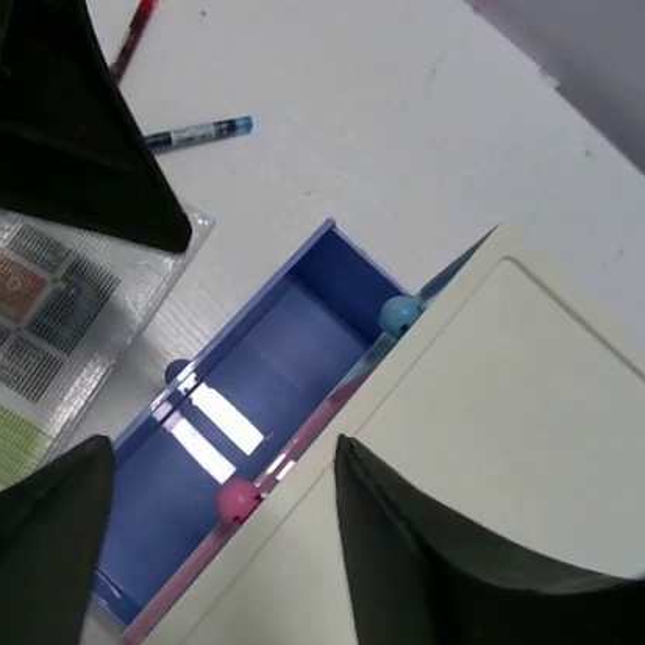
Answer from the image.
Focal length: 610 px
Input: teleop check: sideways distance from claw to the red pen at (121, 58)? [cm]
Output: 8.3 cm left
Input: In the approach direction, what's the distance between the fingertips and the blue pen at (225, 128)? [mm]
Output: approximately 310 mm
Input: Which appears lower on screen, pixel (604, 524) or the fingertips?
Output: pixel (604, 524)
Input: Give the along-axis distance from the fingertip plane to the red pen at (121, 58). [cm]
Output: approximately 34.8 cm
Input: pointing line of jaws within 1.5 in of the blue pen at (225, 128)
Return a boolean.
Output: false
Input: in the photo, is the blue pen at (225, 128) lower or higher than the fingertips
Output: higher
